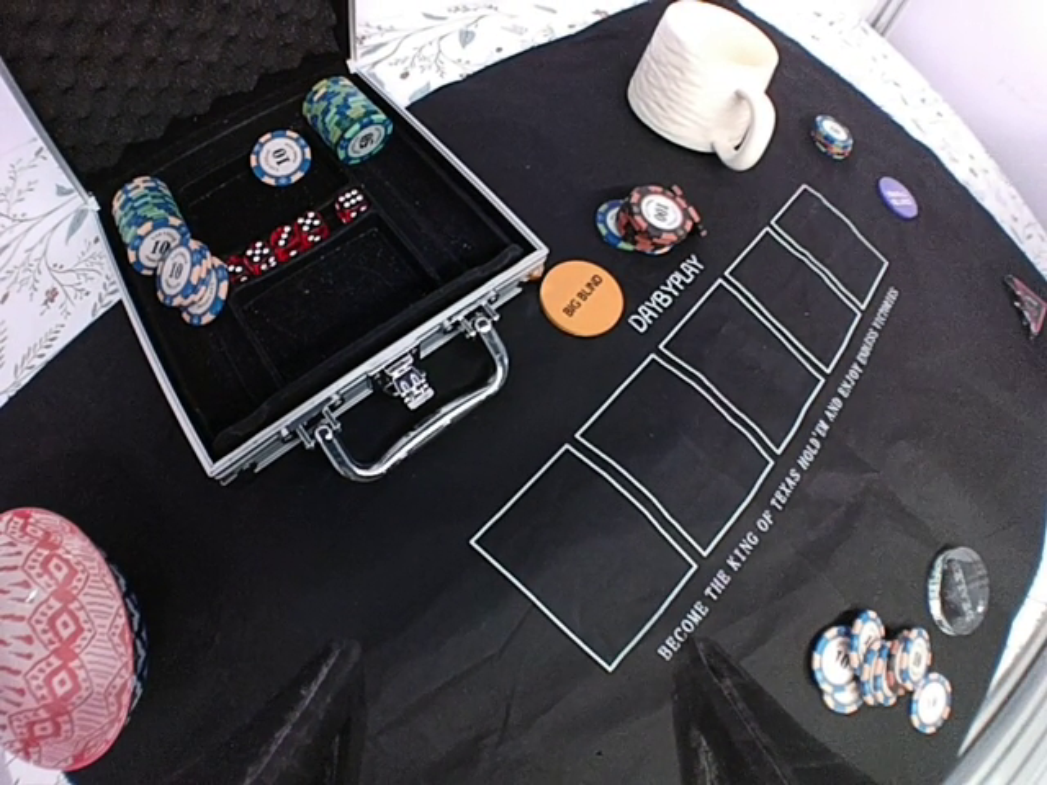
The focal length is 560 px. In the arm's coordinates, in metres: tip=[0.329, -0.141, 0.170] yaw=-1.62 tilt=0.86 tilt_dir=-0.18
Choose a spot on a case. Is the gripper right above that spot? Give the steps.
Case: at (339, 327)
Spot straight below the gripper: (469, 634)
Error right in the image ≈ -0.075 m
Error up in the image ≈ 0.152 m
Image right, in the arm's axes = (cos(yaw), sin(yaw)) = (cos(-1.62), sin(-1.62)) = (-0.049, -0.999)
Image up, in the arm's axes = (-sin(yaw), cos(yaw)) = (0.999, -0.049)
Move = error right × image right + error up × image up = -0.075 × (-0.049, -0.999) + 0.152 × (0.999, -0.049) = (0.156, 0.067) m
Goal = tip + move = (0.329, -0.141) + (0.156, 0.067) = (0.485, -0.074) m
Length of the move = √(0.156² + 0.067²) = 0.170 m
Lined up (within 0.02 m)? 0.170 ≥ 0.02, so no
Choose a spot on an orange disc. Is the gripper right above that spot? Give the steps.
Orange disc: at (583, 301)
Spot straight below the gripper: (469, 634)
Error right in the image ≈ 0.059 m
Error up in the image ≈ 0.179 m
Image right, in the arm's axes = (cos(yaw), sin(yaw)) = (cos(-1.62), sin(-1.62)) = (-0.049, -0.999)
Image up, in the arm's axes = (-sin(yaw), cos(yaw)) = (0.999, -0.049)
Move = error right × image right + error up × image up = 0.059 × (-0.049, -0.999) + 0.179 × (0.999, -0.049) = (0.176, -0.068) m
Goal = tip + move = (0.329, -0.141) + (0.176, -0.068) = (0.505, -0.209) m
Length of the move = √(0.176² + (-0.068)²) = 0.189 m
Lined up (within 0.02 m)? 0.189 ≥ 0.02, so no
